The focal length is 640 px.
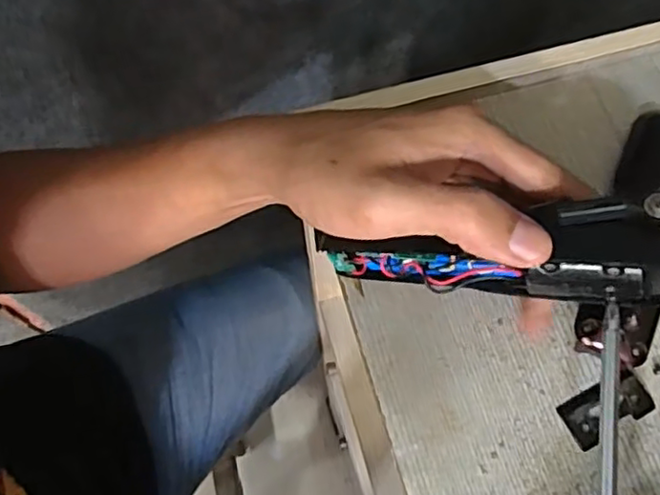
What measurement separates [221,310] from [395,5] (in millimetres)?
348

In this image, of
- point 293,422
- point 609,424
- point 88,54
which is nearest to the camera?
point 609,424

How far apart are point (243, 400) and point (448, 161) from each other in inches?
18.04

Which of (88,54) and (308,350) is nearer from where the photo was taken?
(88,54)

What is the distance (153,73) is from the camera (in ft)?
1.992

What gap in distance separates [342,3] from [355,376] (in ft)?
1.131

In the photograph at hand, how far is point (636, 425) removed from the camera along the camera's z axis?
0.282 m

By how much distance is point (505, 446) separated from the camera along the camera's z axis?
282mm

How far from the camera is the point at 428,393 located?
0.293m

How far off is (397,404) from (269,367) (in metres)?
0.396

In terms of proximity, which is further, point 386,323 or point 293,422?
point 293,422

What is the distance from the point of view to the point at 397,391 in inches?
11.56

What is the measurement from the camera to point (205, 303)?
65.8 cm

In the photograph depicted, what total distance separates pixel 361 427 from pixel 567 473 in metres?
0.305

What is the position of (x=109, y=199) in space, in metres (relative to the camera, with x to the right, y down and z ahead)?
(-0.121, -0.026, 0.355)

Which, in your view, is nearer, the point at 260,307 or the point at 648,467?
the point at 648,467

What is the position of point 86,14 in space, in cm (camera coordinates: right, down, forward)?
(-19.9, -19.1, 53.2)

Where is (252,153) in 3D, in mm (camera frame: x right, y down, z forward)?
(-35, -42, 288)

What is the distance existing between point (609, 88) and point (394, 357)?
19.8cm

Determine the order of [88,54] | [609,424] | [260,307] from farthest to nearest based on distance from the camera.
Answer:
[260,307] > [88,54] > [609,424]

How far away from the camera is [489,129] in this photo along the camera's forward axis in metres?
0.261

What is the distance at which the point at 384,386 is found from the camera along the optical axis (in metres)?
0.295

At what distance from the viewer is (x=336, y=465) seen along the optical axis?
1163 millimetres
